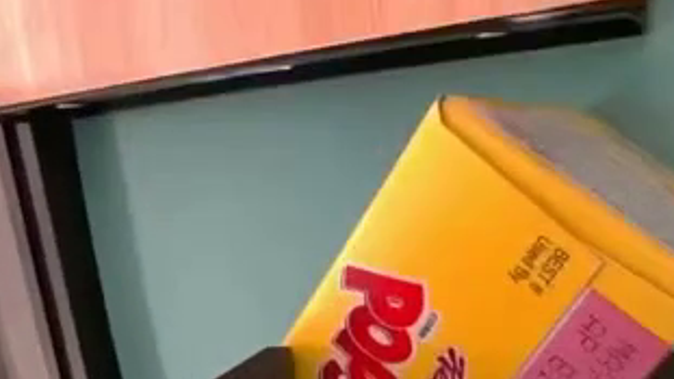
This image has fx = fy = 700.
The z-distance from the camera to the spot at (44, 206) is 267 mm.
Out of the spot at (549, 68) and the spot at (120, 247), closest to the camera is the spot at (549, 68).
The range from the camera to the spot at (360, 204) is 230 mm.
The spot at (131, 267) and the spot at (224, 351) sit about 48 mm from each other.
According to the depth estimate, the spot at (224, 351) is 262 mm from the camera.
